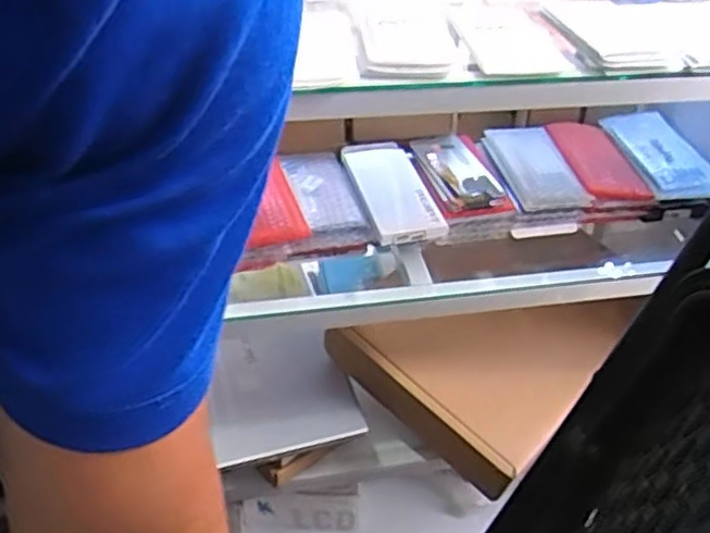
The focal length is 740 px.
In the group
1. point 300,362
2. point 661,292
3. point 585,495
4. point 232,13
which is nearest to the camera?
point 232,13

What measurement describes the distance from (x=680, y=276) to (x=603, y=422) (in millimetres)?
155

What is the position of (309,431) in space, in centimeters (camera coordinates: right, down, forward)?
(-5.7, 20.7, 93.9)

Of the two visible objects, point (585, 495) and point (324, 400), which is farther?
point (324, 400)

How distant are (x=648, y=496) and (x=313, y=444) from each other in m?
0.46

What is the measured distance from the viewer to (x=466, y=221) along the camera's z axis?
0.88 meters

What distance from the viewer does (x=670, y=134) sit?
96.6 cm

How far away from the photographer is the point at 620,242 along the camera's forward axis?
1130 mm

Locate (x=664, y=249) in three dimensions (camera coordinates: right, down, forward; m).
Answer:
(0.434, -0.024, 1.013)

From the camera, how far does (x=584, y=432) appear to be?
651 mm

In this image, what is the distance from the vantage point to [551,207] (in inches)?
34.11

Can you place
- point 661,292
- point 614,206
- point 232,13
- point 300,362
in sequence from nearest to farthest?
point 232,13, point 661,292, point 614,206, point 300,362

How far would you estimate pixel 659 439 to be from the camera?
58.2 cm

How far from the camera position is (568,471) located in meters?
0.68

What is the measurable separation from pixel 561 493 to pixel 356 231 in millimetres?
364

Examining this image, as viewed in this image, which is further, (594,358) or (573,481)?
(594,358)

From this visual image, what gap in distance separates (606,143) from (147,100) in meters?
0.88

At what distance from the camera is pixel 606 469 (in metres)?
0.63

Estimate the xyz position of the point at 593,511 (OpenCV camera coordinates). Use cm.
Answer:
(21.2, 21.8, 64.7)

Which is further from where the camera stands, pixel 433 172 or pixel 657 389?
pixel 433 172

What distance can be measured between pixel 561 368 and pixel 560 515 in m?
0.31

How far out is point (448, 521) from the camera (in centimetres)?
113.3

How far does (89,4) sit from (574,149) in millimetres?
887
